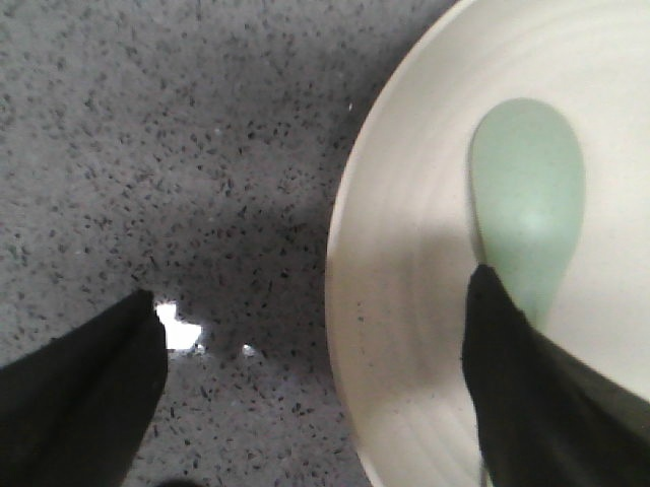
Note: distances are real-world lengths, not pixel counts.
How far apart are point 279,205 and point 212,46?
60 mm

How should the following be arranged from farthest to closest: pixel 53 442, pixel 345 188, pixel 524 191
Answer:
pixel 524 191, pixel 345 188, pixel 53 442

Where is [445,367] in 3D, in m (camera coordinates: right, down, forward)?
(0.041, 0.051, 0.172)

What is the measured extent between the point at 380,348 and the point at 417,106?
7.8 centimetres

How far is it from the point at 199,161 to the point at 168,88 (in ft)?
0.090

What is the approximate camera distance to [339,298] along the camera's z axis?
0.509 feet

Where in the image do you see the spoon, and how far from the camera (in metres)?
(528, 194), 0.166 metres

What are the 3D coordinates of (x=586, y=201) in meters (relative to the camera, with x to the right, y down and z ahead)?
(0.090, -0.007, 0.173)

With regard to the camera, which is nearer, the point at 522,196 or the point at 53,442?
the point at 53,442

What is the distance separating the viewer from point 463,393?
17.2cm

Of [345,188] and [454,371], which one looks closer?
[345,188]

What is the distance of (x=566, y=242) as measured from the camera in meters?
0.167

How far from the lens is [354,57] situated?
17.4cm

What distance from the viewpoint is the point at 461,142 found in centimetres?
16.9

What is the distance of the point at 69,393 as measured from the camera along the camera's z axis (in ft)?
0.240

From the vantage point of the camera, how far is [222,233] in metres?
0.171

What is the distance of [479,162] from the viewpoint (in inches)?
6.57
